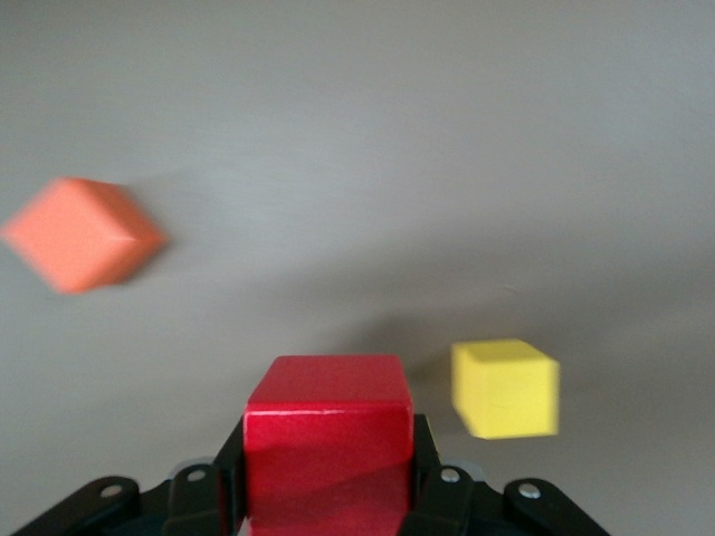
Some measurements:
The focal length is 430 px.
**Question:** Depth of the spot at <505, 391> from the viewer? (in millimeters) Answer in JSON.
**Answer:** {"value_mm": 243}

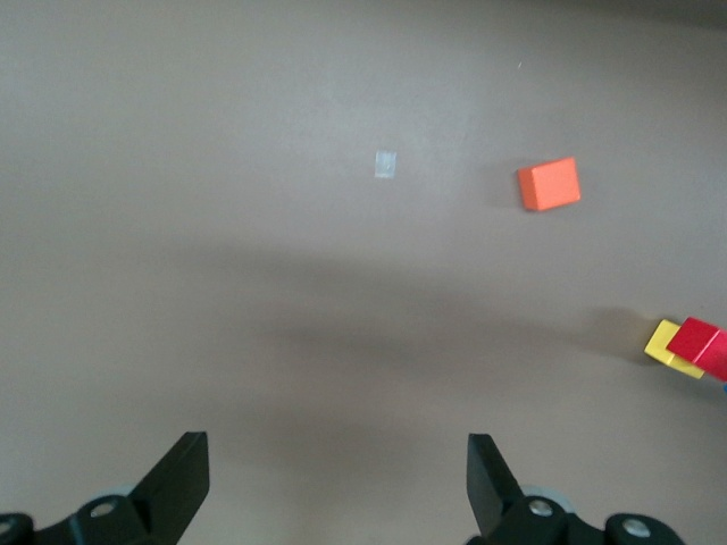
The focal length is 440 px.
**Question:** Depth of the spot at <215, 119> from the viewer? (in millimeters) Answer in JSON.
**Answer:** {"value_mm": 523}

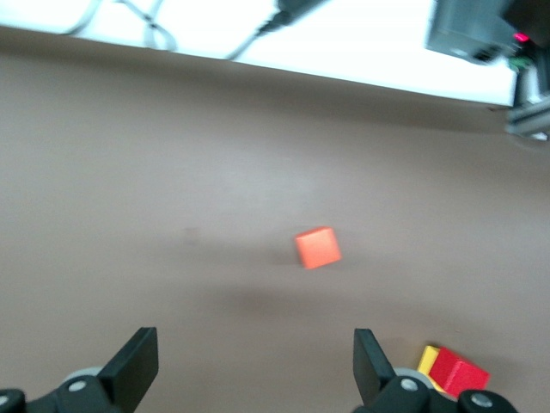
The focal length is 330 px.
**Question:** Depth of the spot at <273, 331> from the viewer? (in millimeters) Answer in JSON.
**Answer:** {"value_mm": 529}

